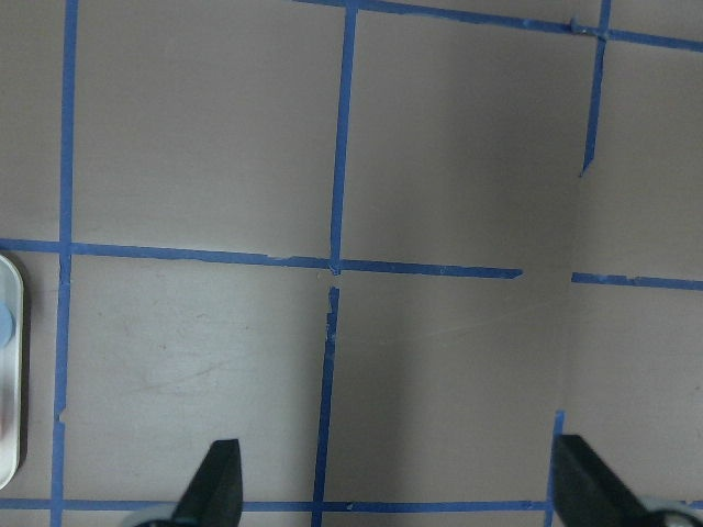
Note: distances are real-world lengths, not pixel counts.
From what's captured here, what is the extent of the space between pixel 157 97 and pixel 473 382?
1.318ft

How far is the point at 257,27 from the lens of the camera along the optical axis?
458 millimetres

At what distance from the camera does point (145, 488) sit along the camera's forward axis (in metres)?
0.482

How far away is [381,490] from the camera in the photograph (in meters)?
0.508

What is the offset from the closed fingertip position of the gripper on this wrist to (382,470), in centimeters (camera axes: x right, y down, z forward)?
(1.6, 14.6, 34.7)

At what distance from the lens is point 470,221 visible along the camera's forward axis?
49.5cm

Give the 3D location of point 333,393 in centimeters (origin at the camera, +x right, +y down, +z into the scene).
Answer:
(-2.1, 12.4, 49.5)

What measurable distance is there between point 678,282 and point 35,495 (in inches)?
26.11

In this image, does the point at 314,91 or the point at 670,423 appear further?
the point at 670,423

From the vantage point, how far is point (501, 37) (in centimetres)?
48.3

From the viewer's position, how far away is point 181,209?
46.4 centimetres

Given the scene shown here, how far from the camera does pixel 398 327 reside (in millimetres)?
496

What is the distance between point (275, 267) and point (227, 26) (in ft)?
0.721

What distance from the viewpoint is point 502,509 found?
525 mm

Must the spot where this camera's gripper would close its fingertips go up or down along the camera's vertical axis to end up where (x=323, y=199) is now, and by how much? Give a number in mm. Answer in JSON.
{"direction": "up", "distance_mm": 120}

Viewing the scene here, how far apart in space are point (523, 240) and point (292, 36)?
29.1 cm

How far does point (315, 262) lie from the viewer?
482 mm

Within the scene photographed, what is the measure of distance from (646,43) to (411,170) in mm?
267

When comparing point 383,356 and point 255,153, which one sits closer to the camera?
point 255,153

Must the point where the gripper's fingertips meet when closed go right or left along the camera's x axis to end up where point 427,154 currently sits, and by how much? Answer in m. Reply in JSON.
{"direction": "right", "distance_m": 0.057}

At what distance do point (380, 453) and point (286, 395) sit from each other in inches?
4.39

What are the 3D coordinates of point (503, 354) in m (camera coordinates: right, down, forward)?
(0.149, 0.089, 0.511)

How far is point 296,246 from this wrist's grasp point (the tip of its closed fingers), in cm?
33.4

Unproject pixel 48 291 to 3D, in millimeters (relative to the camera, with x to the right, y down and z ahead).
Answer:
(-274, 23, 457)

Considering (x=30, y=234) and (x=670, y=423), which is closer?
(x=30, y=234)
